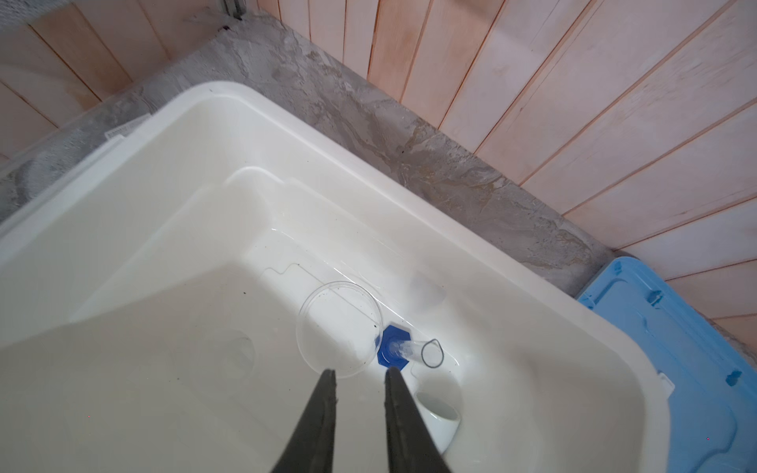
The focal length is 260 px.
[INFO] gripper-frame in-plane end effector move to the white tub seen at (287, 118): 4.5 cm left, then 7.2 cm up
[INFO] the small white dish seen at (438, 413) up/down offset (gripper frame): 16.1 cm down
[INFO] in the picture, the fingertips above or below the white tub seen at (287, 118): below
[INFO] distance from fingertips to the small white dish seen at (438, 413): 19.6 cm
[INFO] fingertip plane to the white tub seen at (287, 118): 12.6 cm
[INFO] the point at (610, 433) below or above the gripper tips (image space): below
